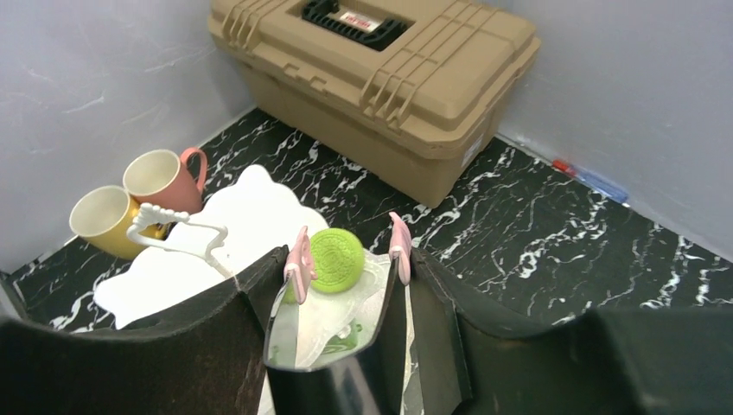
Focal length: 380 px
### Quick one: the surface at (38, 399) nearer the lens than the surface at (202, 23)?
yes

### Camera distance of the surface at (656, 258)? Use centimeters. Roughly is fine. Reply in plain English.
Close to 52cm.

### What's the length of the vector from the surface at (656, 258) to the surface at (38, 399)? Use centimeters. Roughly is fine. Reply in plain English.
Roughly 65cm in a straight line.

